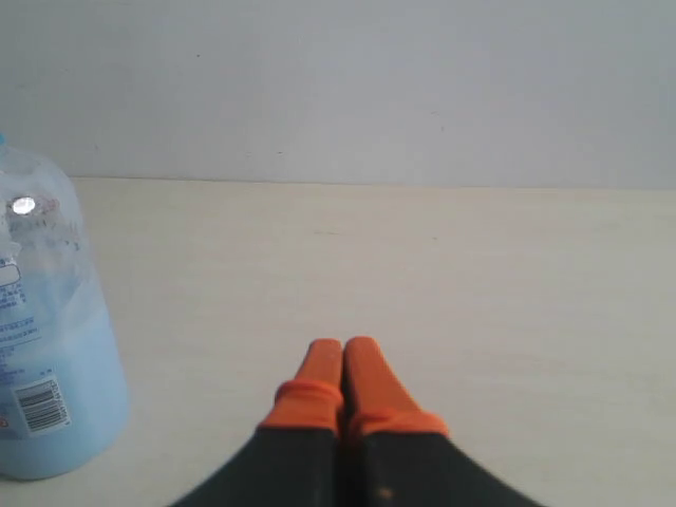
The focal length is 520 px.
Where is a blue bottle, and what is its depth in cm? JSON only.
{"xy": [48, 348], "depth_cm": 27.7}
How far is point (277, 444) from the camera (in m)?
0.076
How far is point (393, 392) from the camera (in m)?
0.091
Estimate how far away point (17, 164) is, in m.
0.261
